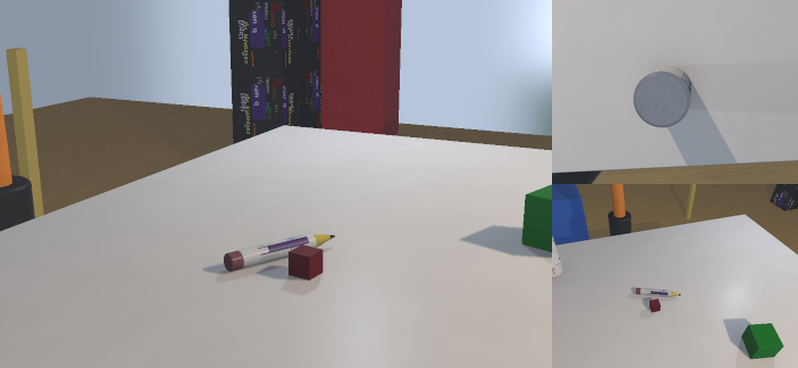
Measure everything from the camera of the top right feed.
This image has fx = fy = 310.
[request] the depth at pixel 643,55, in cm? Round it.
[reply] about 47 cm
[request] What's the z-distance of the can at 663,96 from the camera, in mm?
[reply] about 352 mm
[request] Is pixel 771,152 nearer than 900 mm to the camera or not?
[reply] yes
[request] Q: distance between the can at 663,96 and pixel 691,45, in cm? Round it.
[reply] about 14 cm
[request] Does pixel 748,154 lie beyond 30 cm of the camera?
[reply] yes
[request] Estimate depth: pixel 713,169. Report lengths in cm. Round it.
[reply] about 131 cm
